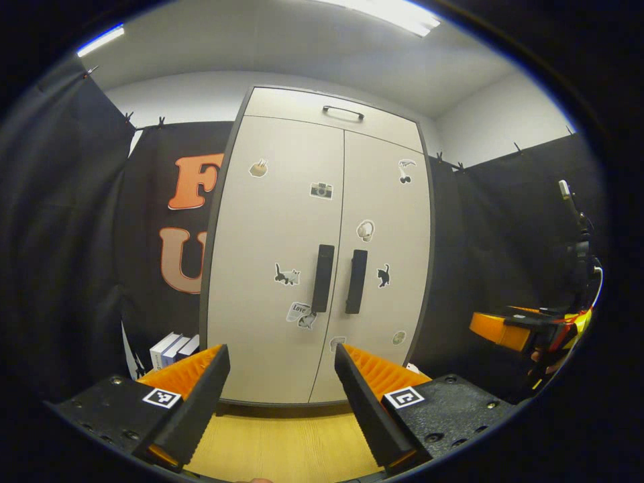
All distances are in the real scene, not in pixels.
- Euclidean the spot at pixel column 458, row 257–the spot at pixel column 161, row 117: 1.974 metres.
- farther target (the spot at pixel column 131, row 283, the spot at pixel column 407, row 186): The spot at pixel column 131, row 283.
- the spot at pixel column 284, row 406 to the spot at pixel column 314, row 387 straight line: 0.101 metres.
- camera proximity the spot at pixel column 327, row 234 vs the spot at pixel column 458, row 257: The spot at pixel column 327, row 234.
